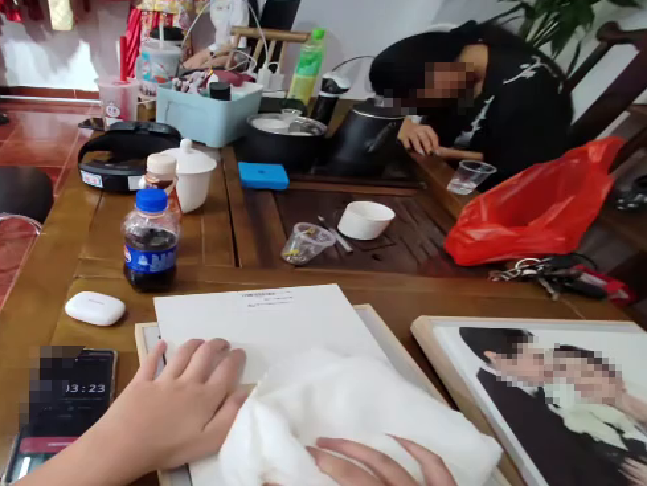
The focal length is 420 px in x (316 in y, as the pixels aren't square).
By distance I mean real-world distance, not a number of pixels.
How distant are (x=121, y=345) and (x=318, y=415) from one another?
21.9 cm

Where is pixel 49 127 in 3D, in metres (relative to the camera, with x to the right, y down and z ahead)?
(-2.224, -1.317, 3.358)

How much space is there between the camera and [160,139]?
2.753 feet

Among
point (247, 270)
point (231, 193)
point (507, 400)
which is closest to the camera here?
point (507, 400)

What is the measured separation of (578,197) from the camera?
0.763 meters

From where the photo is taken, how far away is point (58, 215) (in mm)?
571

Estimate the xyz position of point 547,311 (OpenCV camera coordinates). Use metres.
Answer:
(0.283, 0.129, 0.671)

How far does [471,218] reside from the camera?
790 mm

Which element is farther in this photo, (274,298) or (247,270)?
(247,270)

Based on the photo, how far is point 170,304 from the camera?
398mm

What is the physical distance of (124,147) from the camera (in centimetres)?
82.4

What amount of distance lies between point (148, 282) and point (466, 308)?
416 millimetres

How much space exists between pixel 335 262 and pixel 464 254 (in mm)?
211

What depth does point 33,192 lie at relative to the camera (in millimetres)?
1297

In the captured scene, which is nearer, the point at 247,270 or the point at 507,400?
the point at 507,400

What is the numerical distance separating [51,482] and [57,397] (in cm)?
13.0

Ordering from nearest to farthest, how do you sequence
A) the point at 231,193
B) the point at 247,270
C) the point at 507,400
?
the point at 507,400
the point at 247,270
the point at 231,193

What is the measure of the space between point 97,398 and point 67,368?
5.5 cm

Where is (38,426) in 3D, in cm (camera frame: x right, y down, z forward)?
(-22.4, 19.3, 26.7)

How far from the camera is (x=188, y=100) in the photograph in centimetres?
91.6

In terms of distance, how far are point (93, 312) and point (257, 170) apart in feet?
1.946

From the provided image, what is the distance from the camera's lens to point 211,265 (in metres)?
0.557
